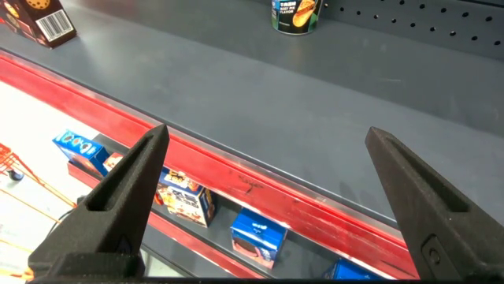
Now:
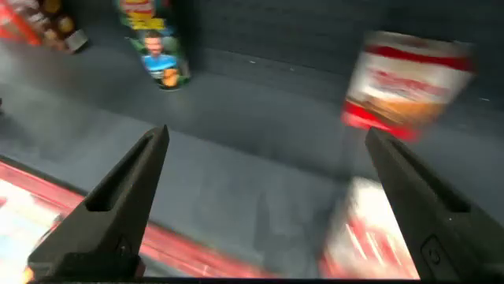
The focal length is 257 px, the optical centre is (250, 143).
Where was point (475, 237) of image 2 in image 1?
on the gripper
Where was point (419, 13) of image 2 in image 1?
out of view
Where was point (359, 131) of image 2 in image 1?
out of view
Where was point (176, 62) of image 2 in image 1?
out of view
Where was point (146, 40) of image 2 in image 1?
out of view
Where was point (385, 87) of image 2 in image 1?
out of view
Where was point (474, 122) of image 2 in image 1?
out of view
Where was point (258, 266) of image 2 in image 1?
hidden
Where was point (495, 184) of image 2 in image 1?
out of view
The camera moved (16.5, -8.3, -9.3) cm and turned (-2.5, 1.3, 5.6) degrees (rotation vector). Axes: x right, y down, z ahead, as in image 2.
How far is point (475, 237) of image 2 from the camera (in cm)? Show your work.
In image 1: it moves with the camera, so can't triangulate
Depth ≈ 6.9 cm
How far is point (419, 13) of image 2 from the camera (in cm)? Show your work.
In image 1: out of view, so can't triangulate
Depth ≈ 31.5 cm
